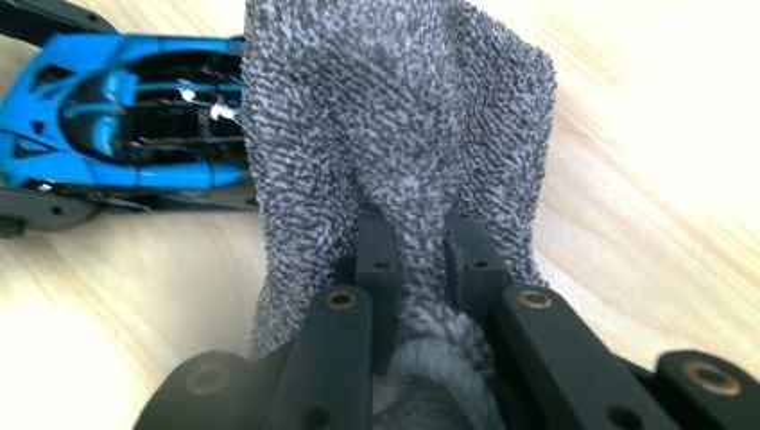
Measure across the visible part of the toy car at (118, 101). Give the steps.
True span ~ 6.5 cm
Opposite edges: (114, 32), (126, 209)
Span in pixels = sqrt((126 - 114)**2 + (209 - 32)**2) = 177 px
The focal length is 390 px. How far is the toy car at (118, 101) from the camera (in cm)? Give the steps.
Depth = focal length * true span / span in pixels = 390 * 6.5 / 177 = 14.3 cm
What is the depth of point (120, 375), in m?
0.134
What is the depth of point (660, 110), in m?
0.170
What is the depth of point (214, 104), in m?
0.133
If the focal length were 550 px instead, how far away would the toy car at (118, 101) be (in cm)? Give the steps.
Depth = focal length * true span / span in pixels = 550 * 6.5 / 177 = 20.2 cm
